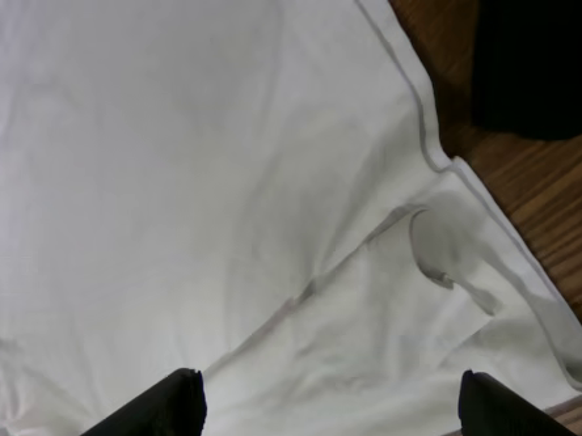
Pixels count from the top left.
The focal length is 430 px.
<question>Is the white cloth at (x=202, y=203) rightward of where the gripper currently is?
A. Yes
B. No</question>
<answer>B</answer>
